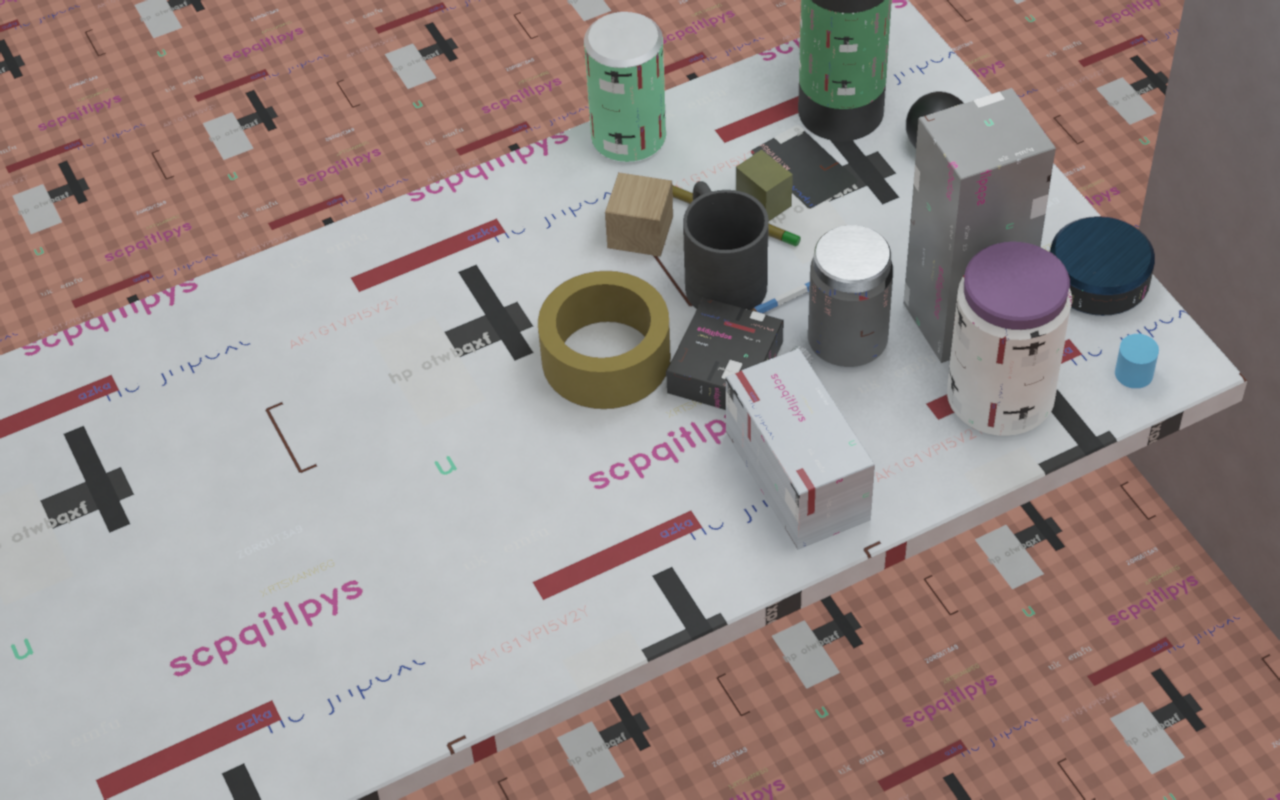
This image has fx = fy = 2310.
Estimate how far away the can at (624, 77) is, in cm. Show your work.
Actual span ≈ 13.1 cm
Edges: (622, 12), (628, 161)
Apparent span = √((628 - 622)² + (161 - 12)²) = 149 px
Depth = focal length × actual span / apparent span = 2310 × 13.1 / 149 = 203.1 cm
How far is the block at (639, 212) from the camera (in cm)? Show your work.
Actual span ≈ 6.4 cm
Edges: (633, 252), (645, 176)
Apparent span = √((645 - 633)² + (252 - 176)²) = 77 px
Depth = focal length × actual span / apparent span = 2310 × 6.4 / 77 = 192.0 cm
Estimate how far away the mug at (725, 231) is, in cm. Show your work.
Actual span ≈ 9.2 cm
Edges: (724, 302), (726, 190)
Apparent span = √((726 - 724)² + (302 - 190)²) = 112 px
Depth = focal length × actual span / apparent span = 2310 × 9.2 / 112 = 189.8 cm
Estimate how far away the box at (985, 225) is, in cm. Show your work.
Actual span ≈ 10.3 cm
Edges: (910, 219), (1042, 231)
Apparent span = √((1042 - 910)² + (231 - 219)²) = 133 px
Depth = focal length × actual span / apparent span = 2310 × 10.3 / 133 = 178.9 cm
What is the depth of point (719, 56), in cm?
336.1
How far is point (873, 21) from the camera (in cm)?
191.2
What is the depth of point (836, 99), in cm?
197.6
